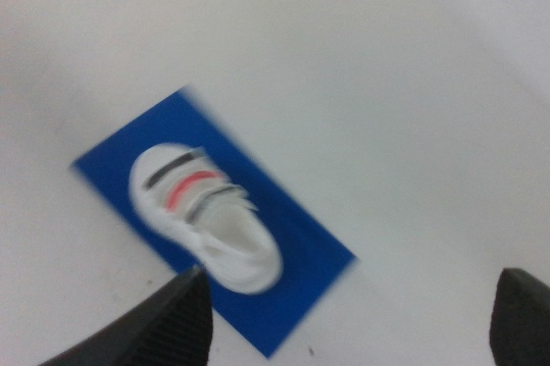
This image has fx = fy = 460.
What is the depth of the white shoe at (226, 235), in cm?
33.4
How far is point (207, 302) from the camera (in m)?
0.113
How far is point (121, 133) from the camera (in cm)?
36.5
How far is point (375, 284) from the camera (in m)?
0.373
